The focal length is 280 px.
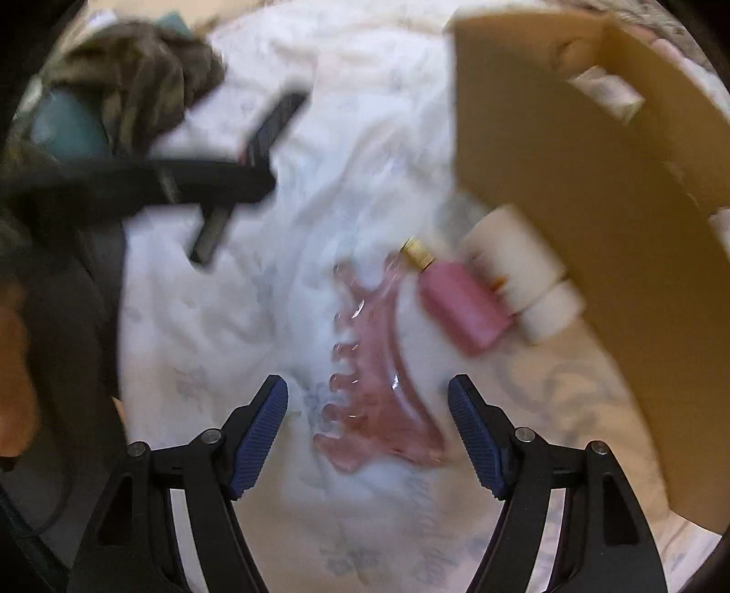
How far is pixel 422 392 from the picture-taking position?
112 millimetres

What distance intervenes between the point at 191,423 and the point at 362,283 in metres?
0.123

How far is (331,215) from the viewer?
144mm

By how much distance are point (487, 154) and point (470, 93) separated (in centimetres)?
2.5

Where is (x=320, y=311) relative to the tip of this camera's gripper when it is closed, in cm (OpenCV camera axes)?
(-2.3, -3.3, 0.2)

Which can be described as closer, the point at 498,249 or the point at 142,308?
the point at 498,249

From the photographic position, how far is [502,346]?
0.358 ft

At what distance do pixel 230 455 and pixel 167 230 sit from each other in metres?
0.190

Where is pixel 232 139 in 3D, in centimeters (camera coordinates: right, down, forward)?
(-11.6, -14.3, 19.3)

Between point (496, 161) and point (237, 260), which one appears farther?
point (237, 260)

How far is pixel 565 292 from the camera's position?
8.6cm

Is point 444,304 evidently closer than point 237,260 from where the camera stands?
Yes

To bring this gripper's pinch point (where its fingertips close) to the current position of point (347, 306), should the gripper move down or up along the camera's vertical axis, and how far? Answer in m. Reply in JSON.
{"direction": "up", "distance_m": 0.035}

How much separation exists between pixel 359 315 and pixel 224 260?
91 mm

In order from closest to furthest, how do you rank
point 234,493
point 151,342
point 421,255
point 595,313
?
point 234,493 → point 595,313 → point 421,255 → point 151,342

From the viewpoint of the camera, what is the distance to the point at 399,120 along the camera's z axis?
0.148m

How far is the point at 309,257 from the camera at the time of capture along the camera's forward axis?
0.460ft

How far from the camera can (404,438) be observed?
0.107 m

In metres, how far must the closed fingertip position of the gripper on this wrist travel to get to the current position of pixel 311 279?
0.057

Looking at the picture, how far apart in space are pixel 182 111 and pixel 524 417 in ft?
1.453

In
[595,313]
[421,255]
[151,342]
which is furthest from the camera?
[151,342]

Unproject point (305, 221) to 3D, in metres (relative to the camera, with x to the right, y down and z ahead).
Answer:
(-0.033, -0.045, 0.146)

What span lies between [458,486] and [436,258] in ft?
0.336

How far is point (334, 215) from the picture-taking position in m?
0.143

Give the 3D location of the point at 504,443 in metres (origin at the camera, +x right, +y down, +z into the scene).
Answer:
(0.040, 0.041, 0.068)

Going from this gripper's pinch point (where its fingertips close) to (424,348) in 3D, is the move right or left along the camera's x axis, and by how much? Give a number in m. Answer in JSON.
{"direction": "right", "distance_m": 0.024}

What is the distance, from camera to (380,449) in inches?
4.24
